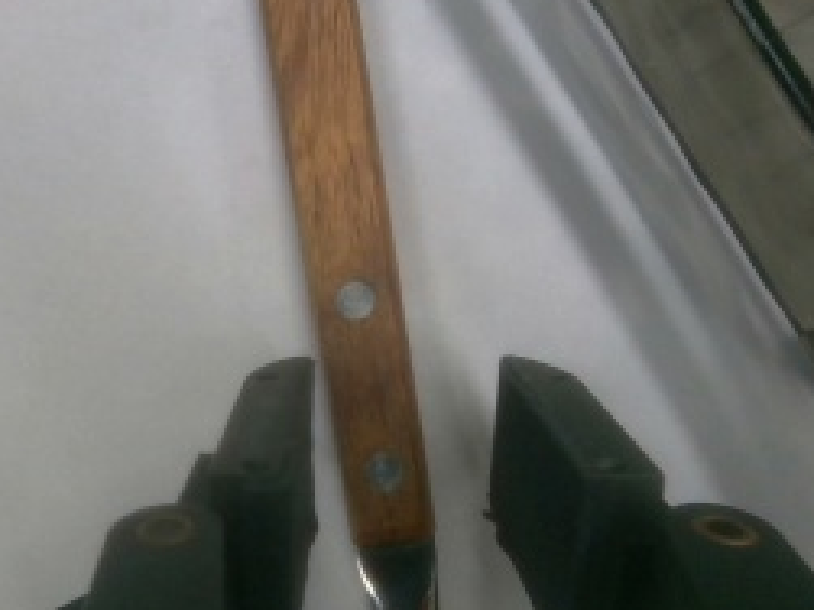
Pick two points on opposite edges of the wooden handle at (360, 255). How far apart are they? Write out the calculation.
Physical span ~ 1.3 cm
Edges: (305, 265), (394, 250)
Span in pixels = sqrt((394 - 305)**2 + (265 - 250)**2) = 90 px
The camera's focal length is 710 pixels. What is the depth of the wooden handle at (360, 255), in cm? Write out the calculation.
Distance = focal length * physical span / span in pixels = 710 * 1.3 / 90 = 10.3 cm
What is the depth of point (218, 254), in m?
0.12
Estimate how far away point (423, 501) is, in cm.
9.3
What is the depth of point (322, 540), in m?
0.12
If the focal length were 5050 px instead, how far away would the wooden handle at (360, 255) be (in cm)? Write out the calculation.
Distance = focal length * physical span / span in pixels = 5050 * 1.3 / 90 = 72.9 cm
